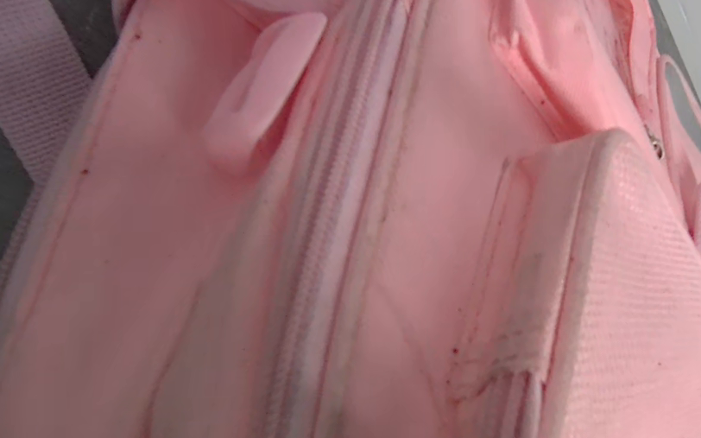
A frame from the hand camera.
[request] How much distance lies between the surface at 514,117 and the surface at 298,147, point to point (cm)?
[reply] 5.5 centimeters.
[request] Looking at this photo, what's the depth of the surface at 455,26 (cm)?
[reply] 13.7 centimeters.
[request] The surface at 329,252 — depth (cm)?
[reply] 10.6 centimeters.
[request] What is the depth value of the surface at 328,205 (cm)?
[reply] 10.8 centimeters.
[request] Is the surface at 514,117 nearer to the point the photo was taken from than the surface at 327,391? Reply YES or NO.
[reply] NO.
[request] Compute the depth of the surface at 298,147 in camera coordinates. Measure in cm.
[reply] 11.9 centimeters.
